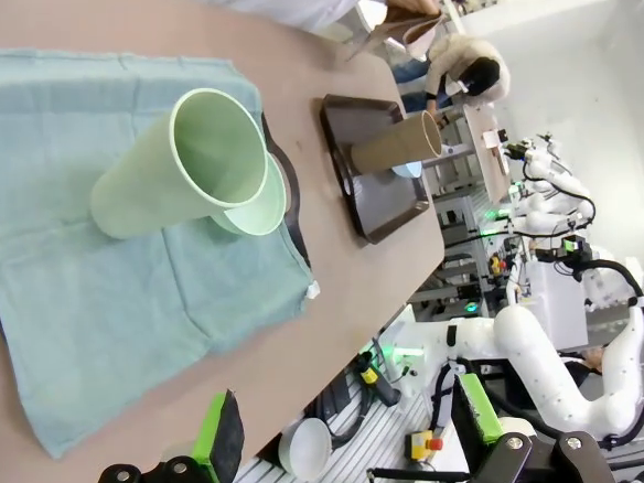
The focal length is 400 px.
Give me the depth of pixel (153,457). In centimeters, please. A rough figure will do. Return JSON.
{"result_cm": 33}

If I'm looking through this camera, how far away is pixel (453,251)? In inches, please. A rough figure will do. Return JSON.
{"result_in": 95}

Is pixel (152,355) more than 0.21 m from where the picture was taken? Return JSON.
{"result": true}

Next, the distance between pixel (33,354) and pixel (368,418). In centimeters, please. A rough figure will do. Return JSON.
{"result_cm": 81}

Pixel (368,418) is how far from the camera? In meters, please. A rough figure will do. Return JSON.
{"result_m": 0.91}

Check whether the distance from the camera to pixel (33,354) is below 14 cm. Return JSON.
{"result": false}

